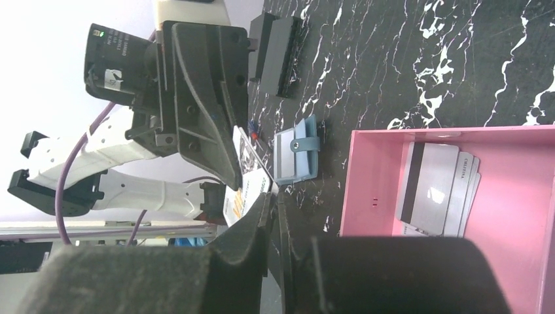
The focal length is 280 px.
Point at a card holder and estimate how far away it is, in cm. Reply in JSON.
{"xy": [297, 140], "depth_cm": 45.4}
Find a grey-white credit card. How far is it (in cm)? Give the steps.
Position in the image: (427, 183)
Edges: (402, 182), (450, 192)
Span in the image = √((450 - 402)² + (192 - 182)²) = 49 px
Actual span ≈ 5.0 cm
Depth = focal length · actual span / span in the image = 280 · 5.0 / 49 = 28.6 cm
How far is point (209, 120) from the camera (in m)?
0.192
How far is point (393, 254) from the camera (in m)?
0.032
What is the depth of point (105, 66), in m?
0.250
